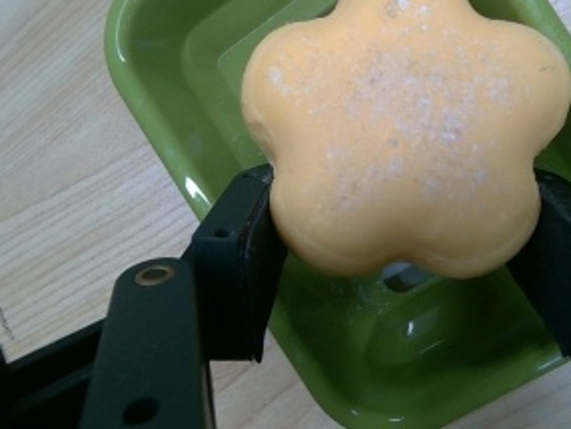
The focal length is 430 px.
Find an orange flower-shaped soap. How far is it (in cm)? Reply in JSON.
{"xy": [408, 94], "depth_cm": 7.5}
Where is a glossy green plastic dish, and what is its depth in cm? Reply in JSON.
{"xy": [408, 356], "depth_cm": 12.2}
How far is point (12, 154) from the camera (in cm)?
15.0
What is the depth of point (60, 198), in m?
0.149
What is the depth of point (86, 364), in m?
0.067
